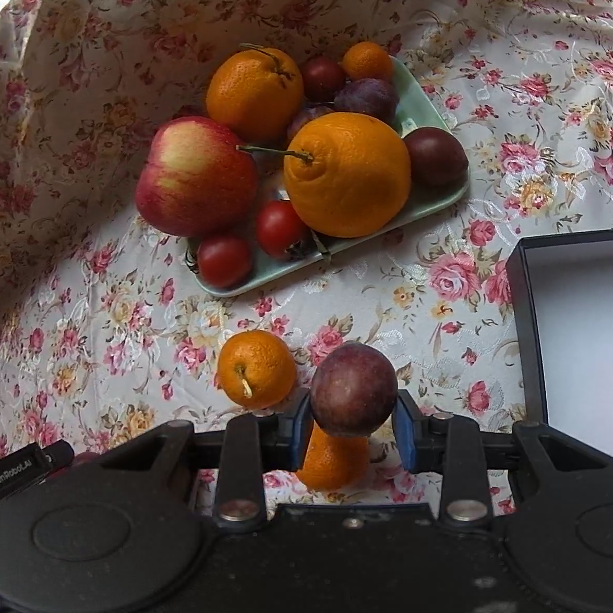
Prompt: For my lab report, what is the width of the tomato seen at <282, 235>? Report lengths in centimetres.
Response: approx. 3.0 centimetres

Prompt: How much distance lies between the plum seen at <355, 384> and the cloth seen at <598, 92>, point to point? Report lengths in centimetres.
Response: approx. 27.9 centimetres

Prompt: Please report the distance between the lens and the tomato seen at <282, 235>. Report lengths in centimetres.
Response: approx. 21.1 centimetres

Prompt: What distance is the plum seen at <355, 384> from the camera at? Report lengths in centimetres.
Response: approx. 12.6 centimetres

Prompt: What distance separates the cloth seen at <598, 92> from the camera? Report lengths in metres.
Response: approx. 0.220 metres

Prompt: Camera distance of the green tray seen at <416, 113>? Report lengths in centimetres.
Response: approx. 24.3 centimetres

